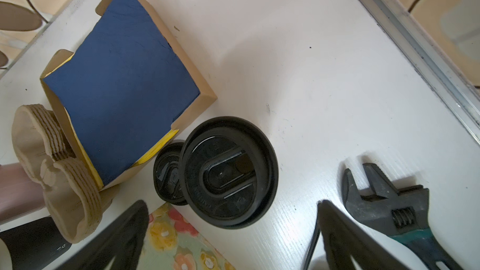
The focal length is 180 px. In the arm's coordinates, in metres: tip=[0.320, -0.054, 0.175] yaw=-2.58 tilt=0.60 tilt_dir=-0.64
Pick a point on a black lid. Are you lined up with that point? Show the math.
Black lid: pixel (229, 163)
Spot straight below the gripper: (244, 185)
Gap right in the image ≈ -0.012 m
Gap up in the image ≈ 0.013 m
Image right, in the arm's axes = (cos(yaw), sin(yaw)) = (cos(-2.58), sin(-2.58)) = (-0.846, -0.533)
Image up, in the arm's axes = (-sin(yaw), cos(yaw)) = (0.533, -0.846)
Move = gap right × image right + gap up × image up = -0.012 × (-0.846, -0.533) + 0.013 × (0.533, -0.846) = (0.017, -0.005) m
New position = tip + move = (0.320, -0.054) + (0.017, -0.005) = (0.337, -0.059) m
Distance to move = √(0.017² + (-0.005)²) = 0.018 m
Lined up (within 0.02 m)? 0.018 < 0.02, so yes
